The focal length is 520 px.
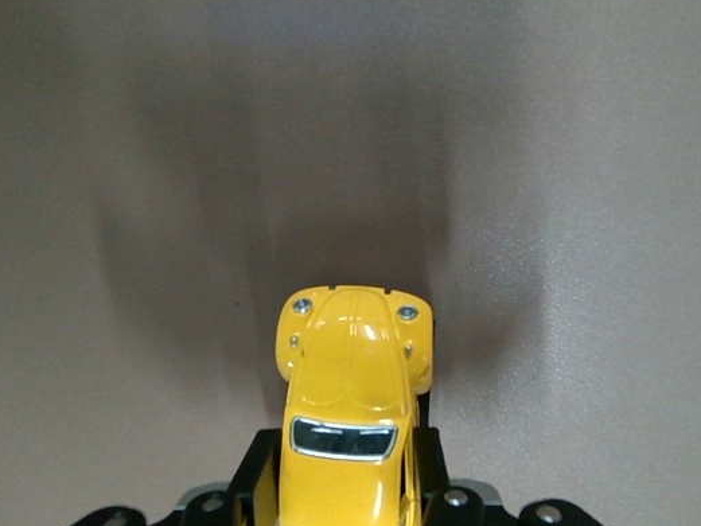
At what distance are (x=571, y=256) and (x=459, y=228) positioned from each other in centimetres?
3.6

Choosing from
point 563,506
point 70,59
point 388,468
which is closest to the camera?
point 563,506

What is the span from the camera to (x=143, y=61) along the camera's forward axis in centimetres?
16.9

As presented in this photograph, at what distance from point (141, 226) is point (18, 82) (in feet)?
0.20

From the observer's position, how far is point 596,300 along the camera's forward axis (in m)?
0.16

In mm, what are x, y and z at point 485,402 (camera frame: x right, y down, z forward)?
(45, 47, 171)

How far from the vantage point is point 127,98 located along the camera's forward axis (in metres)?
0.17

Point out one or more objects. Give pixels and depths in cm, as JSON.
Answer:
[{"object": "yellow beetle car", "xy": [350, 437], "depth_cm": 13.0}]

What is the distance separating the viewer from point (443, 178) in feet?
0.53

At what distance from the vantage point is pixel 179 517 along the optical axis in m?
0.12

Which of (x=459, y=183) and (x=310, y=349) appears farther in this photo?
(x=459, y=183)

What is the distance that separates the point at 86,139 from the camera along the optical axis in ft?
0.58

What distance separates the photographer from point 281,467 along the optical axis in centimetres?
13.4

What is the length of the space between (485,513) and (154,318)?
0.13 metres

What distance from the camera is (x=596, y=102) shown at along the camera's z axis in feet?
0.49

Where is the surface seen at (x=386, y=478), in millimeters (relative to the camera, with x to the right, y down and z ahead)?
(9, 53, 127)

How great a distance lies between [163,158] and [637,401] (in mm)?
174

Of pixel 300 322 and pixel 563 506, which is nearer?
pixel 563 506
